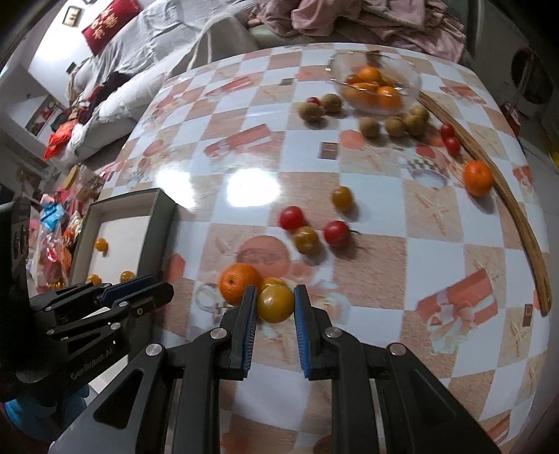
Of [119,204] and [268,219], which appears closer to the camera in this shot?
[268,219]

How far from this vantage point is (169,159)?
29.0 cm

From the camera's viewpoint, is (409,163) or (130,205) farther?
(130,205)

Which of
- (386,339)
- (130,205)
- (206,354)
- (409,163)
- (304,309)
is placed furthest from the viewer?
(130,205)

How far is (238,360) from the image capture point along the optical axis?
6.6 cm

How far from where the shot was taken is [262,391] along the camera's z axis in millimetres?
156

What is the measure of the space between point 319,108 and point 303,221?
0.486ft

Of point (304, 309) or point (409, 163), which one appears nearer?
point (304, 309)

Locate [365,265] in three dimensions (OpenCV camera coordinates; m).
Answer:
(0.077, 0.023, 0.171)

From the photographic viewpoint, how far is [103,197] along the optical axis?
0.329m

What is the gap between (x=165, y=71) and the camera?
2.595ft

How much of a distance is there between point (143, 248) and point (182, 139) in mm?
197

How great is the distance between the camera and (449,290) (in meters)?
0.140

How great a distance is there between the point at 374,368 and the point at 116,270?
1.047 ft

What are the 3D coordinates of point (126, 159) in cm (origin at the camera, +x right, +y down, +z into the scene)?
(-30.7, -16.4, 34.6)

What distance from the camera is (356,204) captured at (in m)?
0.190

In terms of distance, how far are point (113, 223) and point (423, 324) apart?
1.414ft

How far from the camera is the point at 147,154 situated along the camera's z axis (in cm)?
32.0

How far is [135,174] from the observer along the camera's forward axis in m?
0.311

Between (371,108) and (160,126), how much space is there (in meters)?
0.380

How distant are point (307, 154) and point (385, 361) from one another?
0.212 metres

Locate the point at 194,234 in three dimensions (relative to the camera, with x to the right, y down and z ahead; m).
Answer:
(-0.089, -0.004, 0.228)

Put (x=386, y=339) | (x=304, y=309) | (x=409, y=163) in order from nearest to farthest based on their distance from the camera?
(x=304, y=309), (x=386, y=339), (x=409, y=163)
